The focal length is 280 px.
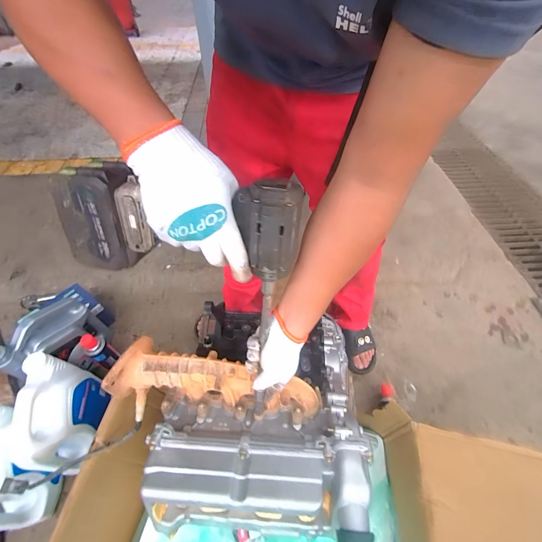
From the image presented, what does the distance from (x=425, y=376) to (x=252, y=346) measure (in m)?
0.719

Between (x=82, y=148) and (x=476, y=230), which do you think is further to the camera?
(x=82, y=148)

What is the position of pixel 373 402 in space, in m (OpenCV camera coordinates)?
(0.308, 0.396, 0.833)

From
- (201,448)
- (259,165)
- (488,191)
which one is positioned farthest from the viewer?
(488,191)

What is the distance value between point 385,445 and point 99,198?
73.2cm

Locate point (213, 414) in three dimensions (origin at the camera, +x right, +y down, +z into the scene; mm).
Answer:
(-114, 286, 551)

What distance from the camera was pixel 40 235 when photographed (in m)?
1.241

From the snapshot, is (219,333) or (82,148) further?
(82,148)

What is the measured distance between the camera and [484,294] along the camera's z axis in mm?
1069

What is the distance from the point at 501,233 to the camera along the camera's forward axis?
1383 millimetres

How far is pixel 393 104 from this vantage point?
9.15 inches

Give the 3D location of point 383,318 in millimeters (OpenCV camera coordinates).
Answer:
(414, 174, 1021)

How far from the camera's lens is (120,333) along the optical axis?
100.4 cm

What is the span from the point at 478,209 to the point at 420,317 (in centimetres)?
84.2

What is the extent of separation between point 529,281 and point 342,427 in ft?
3.893

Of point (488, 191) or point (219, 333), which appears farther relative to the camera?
point (488, 191)

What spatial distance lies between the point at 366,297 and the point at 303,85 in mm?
572

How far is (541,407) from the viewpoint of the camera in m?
0.793

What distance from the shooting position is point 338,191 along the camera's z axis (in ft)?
1.011

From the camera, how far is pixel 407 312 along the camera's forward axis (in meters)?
1.028

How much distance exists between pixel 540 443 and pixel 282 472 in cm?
77.5

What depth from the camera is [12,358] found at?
26.69 inches

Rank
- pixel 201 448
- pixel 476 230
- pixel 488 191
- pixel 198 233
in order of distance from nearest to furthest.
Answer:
1. pixel 198 233
2. pixel 201 448
3. pixel 476 230
4. pixel 488 191
